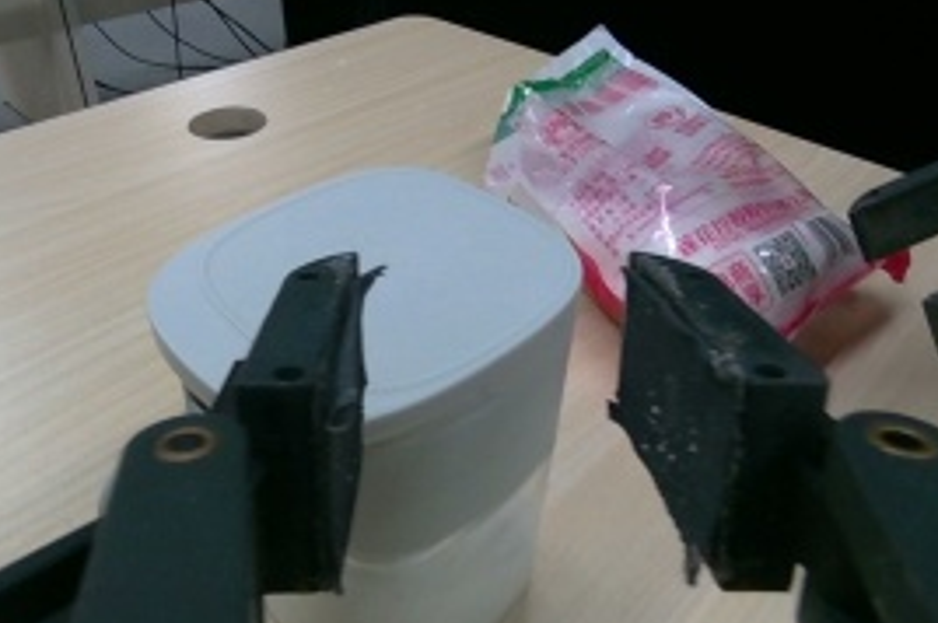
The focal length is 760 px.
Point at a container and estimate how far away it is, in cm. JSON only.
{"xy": [467, 313], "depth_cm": 15.3}
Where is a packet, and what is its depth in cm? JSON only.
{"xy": [621, 159], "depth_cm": 32.9}
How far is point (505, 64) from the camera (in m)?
0.589
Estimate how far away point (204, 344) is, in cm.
14.3
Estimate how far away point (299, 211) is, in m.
0.182
